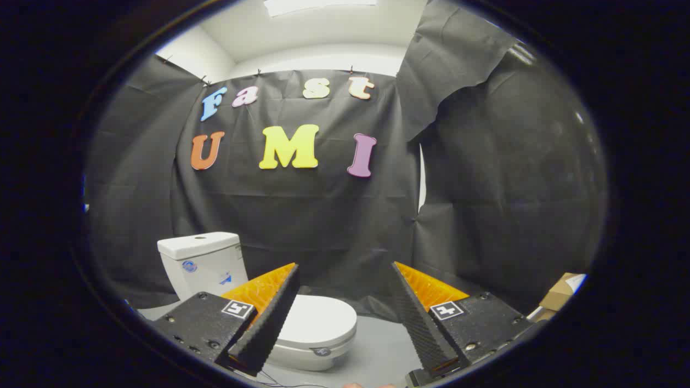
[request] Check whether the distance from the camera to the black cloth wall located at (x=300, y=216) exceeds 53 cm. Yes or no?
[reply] Yes
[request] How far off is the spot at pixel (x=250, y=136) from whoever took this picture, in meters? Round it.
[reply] Roughly 1.08 m.
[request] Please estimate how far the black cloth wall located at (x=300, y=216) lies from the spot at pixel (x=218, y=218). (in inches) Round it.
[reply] It comes to 26 in.
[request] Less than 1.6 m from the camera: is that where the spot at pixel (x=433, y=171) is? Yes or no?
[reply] Yes
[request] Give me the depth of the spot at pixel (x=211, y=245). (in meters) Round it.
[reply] 0.47 m or so.
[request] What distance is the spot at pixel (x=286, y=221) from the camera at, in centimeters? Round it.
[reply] Estimated at 112 cm.
